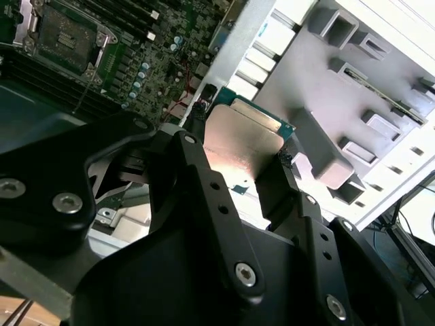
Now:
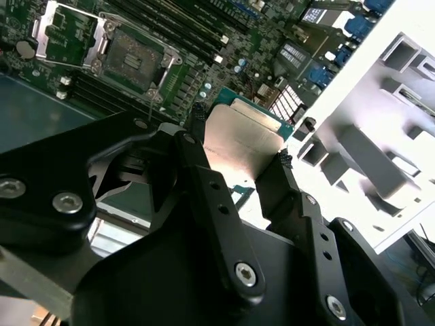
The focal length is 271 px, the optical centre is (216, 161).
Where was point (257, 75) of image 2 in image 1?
[194, 53]
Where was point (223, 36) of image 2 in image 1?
[153, 11]
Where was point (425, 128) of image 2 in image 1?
[378, 111]
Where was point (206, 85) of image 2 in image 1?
[143, 64]
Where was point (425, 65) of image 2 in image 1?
[368, 43]
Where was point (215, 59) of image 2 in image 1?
[148, 36]
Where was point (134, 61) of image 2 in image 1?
[68, 40]
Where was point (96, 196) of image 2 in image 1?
on the gripper
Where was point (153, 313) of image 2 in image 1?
on the gripper
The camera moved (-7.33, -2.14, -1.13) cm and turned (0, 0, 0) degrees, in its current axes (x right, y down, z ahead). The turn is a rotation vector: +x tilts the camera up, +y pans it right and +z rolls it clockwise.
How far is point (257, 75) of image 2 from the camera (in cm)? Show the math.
Match in image 1: (194, 53)
Lens distortion: small
Without the rotation = (194, 53) rotated by (0, 0, 0) degrees = (194, 53)
Shift in x = 194 - 257 = -63 px
Pixels from centre = 194 - 216 = -22 px
Depth = (focal length * move right - pixels from centre * move ahead) / shift = (271 * (-7.33) - (-22) * (-1.13)) / (-63) = (-1986.43 - 24.86) / (-63) = -2011.29 / (-63) = 31.9 cm
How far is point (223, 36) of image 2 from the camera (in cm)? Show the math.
Match in image 1: (153, 11)
Lens distortion: small
Without the rotation = (153, 11) rotated by (0, 0, 0) degrees = (153, 11)
Shift in x = 153 - 223 = -70 px
Pixels from centre = 153 - 216 = -63 px
Depth = (focal length * move right - pixels from centre * move ahead) / shift = (271 * (-7.33) - (-63) * (-1.13)) / (-70) = (-1986.43 - 71.19) / (-70) = -2057.62 / (-70) = 29.4 cm
